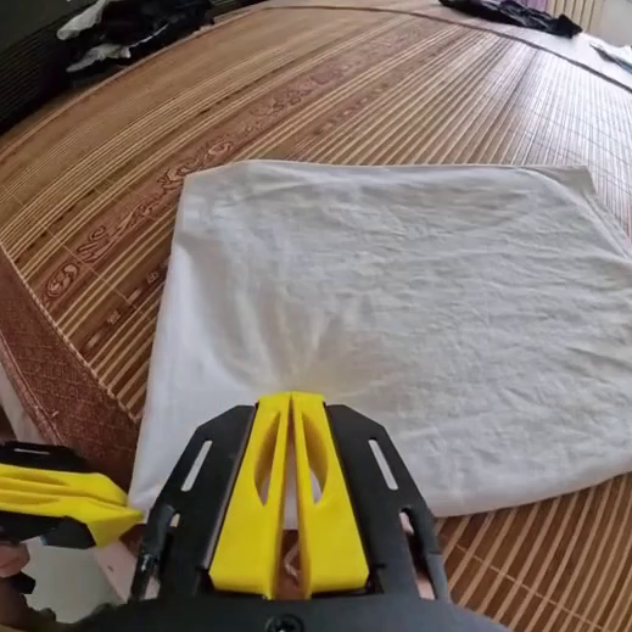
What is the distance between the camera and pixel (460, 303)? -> 0.249m
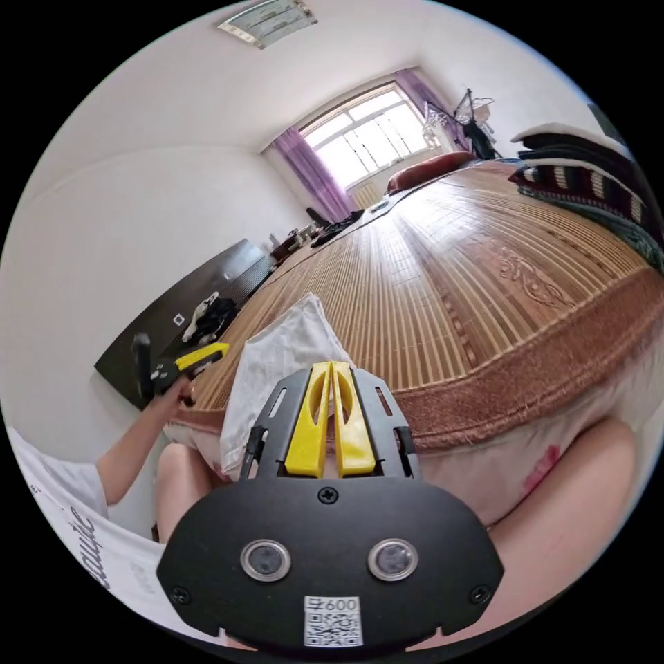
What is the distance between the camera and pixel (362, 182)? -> 3.757m
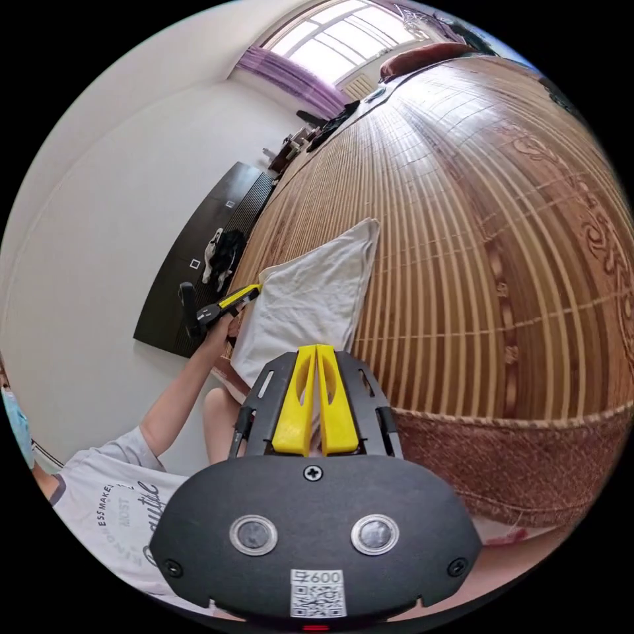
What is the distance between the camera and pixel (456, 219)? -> 0.149m
